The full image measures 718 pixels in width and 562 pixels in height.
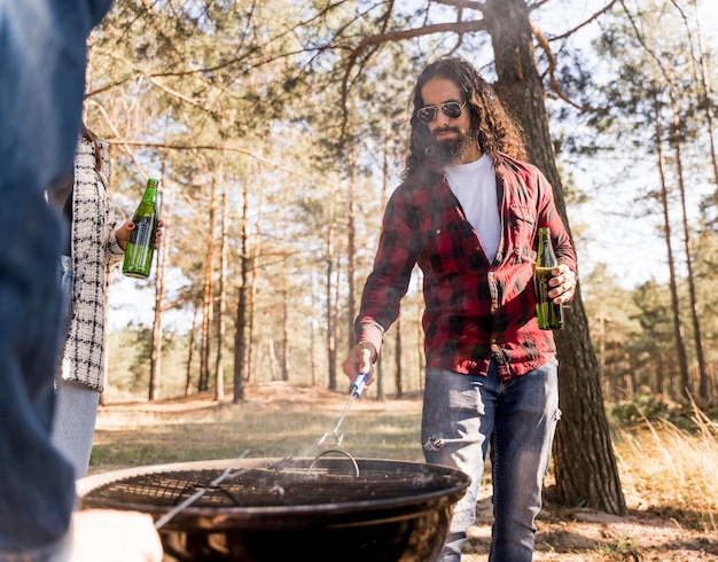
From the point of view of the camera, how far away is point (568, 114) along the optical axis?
6.96m

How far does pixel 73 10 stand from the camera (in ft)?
2.16

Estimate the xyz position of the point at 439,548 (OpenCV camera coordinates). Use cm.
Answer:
(20, 66, 153)

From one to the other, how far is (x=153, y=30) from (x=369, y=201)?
13.8 m

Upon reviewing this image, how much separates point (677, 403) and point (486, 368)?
11.9 m

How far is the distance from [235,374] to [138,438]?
6.36 metres

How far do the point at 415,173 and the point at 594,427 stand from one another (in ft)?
9.02

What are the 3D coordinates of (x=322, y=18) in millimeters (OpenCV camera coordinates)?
(-367, -2661, 6355)

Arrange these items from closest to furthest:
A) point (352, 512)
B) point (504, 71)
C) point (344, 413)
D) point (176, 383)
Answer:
point (352, 512) < point (344, 413) < point (504, 71) < point (176, 383)

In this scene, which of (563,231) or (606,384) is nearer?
(563,231)

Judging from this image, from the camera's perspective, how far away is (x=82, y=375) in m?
2.21

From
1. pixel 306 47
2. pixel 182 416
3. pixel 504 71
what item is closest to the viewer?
pixel 504 71

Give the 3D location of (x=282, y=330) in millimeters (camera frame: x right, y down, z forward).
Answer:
(-4340, 2839, 35625)

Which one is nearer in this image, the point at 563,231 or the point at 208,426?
the point at 563,231

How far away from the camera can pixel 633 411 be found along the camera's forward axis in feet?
34.2

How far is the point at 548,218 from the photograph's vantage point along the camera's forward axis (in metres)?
2.51

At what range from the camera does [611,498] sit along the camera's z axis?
431 centimetres

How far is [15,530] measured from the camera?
0.61 m

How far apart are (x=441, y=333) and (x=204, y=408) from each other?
16.2 m

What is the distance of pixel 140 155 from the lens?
14.4 m

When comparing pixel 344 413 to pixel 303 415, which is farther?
pixel 303 415

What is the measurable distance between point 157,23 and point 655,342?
1210 inches

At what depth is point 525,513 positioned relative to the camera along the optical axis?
2.18 meters
